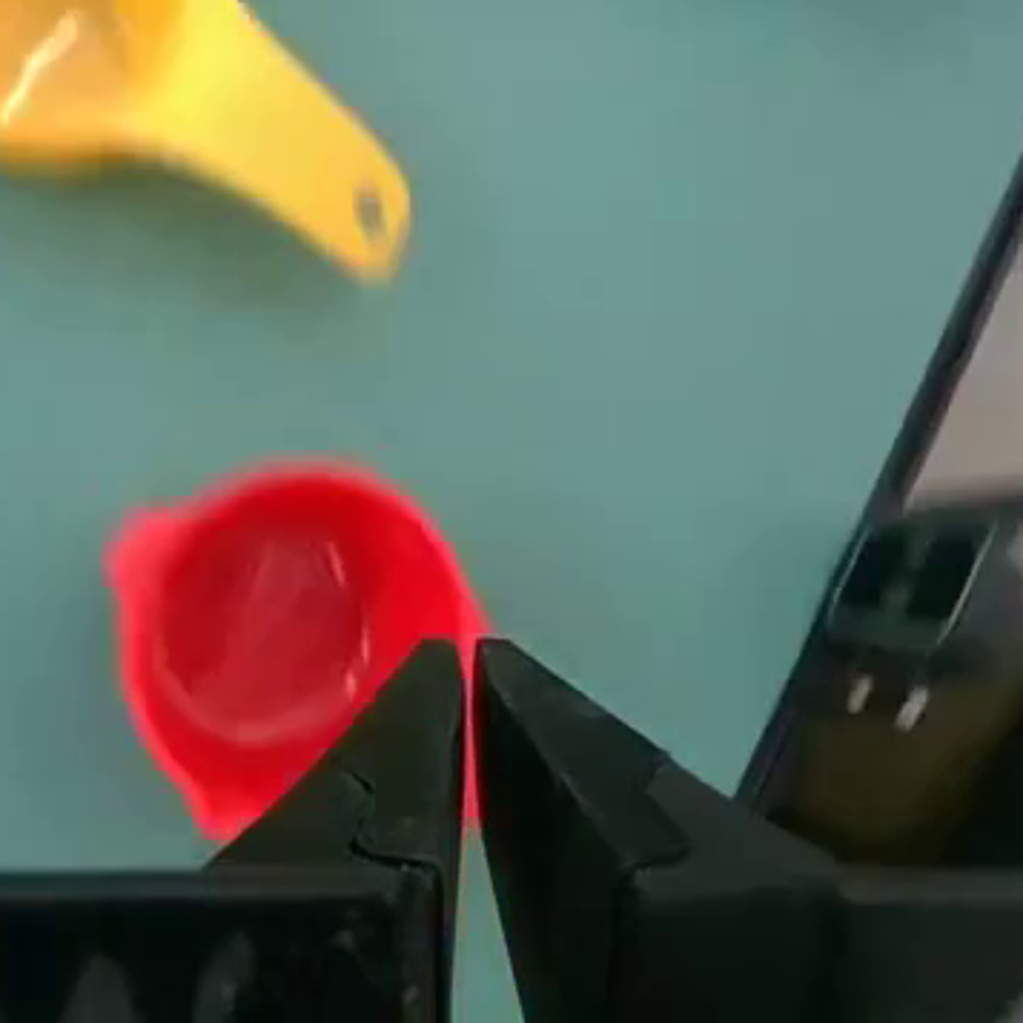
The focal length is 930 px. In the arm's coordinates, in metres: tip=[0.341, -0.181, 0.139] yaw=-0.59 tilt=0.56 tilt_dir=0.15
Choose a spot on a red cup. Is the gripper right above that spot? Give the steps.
Red cup: at (285, 628)
Spot straight below the gripper: (195, 603)
Offset right in the image: about 0.023 m
Offset up in the image: about -0.007 m
Image right, in the arm's axes = (cos(yaw), sin(yaw)) = (cos(-0.59), sin(-0.59)) = (0.831, -0.556)
Image up, in the arm's axes = (-sin(yaw), cos(yaw)) = (0.556, 0.831)
Move = offset right * image right + offset up * image up = 0.023 * (0.831, -0.556) + (-0.007) * (0.556, 0.831) = (0.015, -0.019) m
New position = tip + move = (0.341, -0.181) + (0.015, -0.019) = (0.356, -0.200) m
Distance to move = sqrt(0.015^2 + (-0.019)^2) = 0.024 m
Lined up (within 0.02 m)? 0.024 >= 0.02, so no
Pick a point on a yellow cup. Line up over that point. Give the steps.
Yellow cup: at (121, 93)
Spot straight below the gripper: (195, 603)
Offset right in the image: about -0.024 m
Offset up in the image: about 0.114 m
Image right, in the arm's axes = (cos(yaw), sin(yaw)) = (cos(-0.59), sin(-0.59)) = (0.831, -0.556)
Image up, in the arm's axes = (-sin(yaw), cos(yaw)) = (0.556, 0.831)
Move = offset right * image right + offset up * image up = -0.024 * (0.831, -0.556) + 0.114 * (0.556, 0.831) = (0.043, 0.108) m
New position = tip + move = (0.341, -0.181) + (0.043, 0.108) = (0.384, -0.073) m
Distance to move = sqrt(0.043^2 + 0.108^2) = 0.116 m
Lined up before moving (within 0.02 m)? 0.116 >= 0.02, so no
